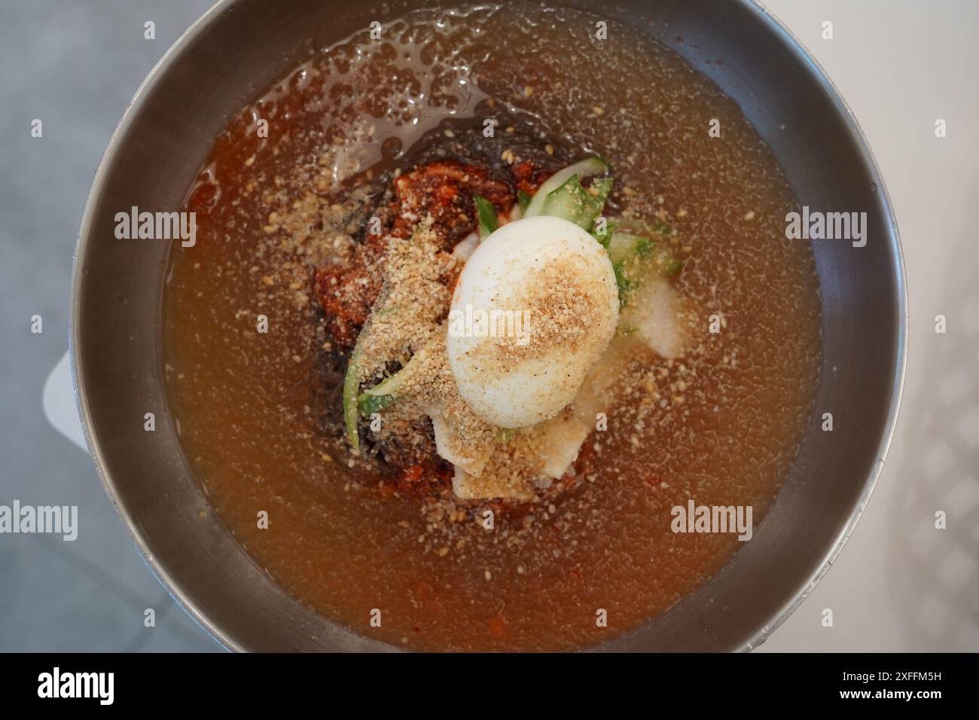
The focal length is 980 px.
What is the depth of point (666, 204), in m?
0.274
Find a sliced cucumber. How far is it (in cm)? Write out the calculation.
Position in the image: (353, 388)
Edge pixels: (351, 443), (364, 325)
Size in pixels = sqrt((364 - 351)**2 + (443 - 325)**2) = 119 px
True size ~ 3.2 cm
Depth = focal length * true size / size in pixels = 980 * 3.2 / 119 = 26.4 cm
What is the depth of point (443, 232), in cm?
26.4
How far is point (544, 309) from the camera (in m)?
0.237
